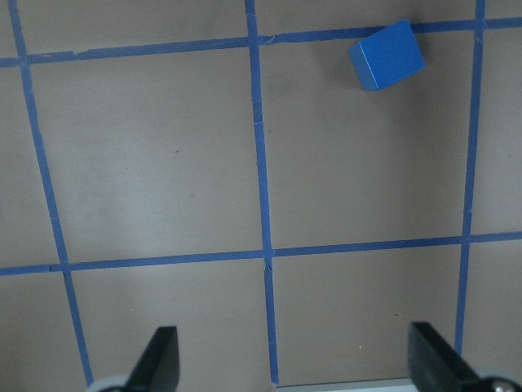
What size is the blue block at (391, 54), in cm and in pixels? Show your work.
True span ≈ 6.2 cm
Edges: (356, 71), (416, 43)
Span in the image = √((416 - 356)² + (71 - 43)²) = 66 px
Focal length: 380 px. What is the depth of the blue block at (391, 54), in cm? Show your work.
Depth = focal length × true span / span in the image = 380 × 6.2 / 66 = 35.7 cm
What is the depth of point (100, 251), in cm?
45.5
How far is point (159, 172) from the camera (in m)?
0.431
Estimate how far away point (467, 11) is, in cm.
39.0
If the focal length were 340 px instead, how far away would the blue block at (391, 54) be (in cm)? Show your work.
Depth = focal length × true span / span in the image = 340 × 6.2 / 66 = 31.9 cm
